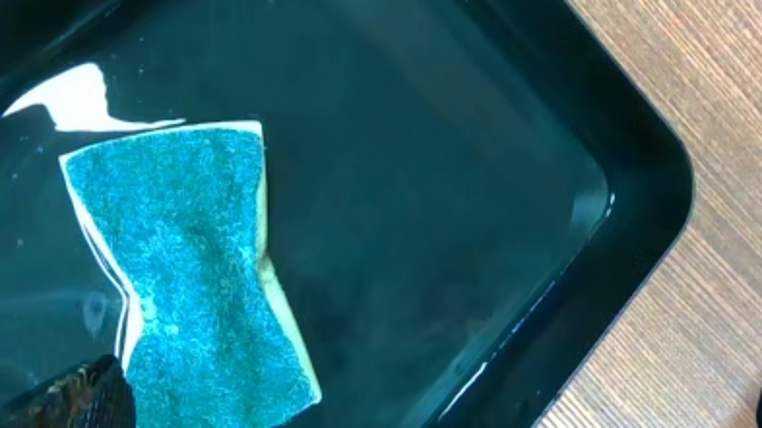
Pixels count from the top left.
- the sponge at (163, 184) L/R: left
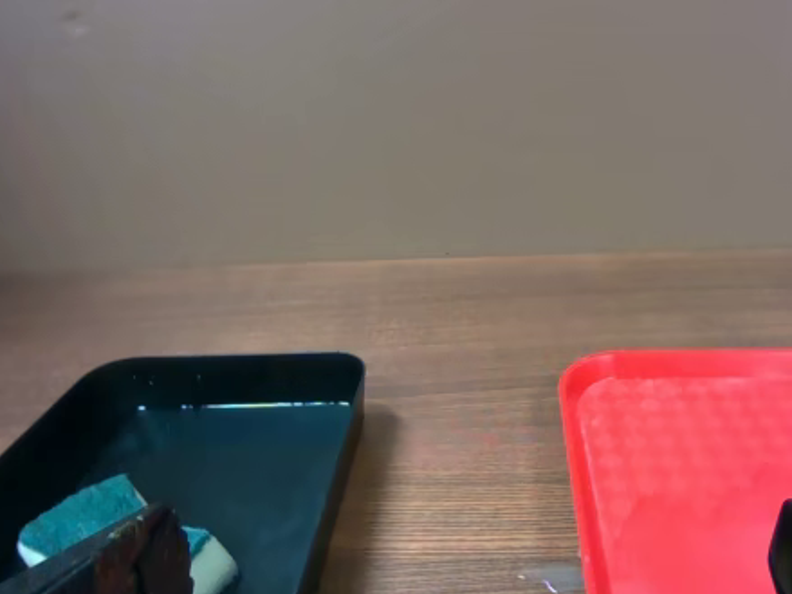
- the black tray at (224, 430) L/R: left
